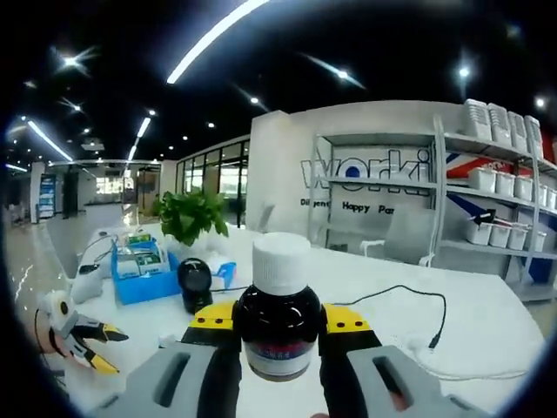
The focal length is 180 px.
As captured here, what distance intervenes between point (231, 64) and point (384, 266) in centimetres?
277.6

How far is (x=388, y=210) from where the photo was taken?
2.162 m

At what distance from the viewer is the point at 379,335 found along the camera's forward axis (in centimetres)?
30.9

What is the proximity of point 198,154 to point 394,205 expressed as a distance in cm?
603.3

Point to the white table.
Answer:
(487, 331)

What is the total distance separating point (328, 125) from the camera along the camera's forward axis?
8.466 ft

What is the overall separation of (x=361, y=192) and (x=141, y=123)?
15.862ft

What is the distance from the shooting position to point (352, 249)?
2456 millimetres

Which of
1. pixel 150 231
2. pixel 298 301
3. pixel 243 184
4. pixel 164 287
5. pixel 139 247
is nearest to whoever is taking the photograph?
pixel 298 301

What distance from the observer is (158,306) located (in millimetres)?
362

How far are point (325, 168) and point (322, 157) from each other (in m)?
0.222

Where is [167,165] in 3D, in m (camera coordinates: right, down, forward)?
(-4.283, -1.791, 5.523)

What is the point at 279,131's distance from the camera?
299.2 cm

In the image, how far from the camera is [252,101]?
8.968 feet

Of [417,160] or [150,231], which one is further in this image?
[417,160]

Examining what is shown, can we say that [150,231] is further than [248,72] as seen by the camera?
No

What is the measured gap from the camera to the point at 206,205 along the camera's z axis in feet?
2.478

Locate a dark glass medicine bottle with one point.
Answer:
(279, 335)

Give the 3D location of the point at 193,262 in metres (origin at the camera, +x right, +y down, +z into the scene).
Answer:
(-0.215, 0.110, 0.383)
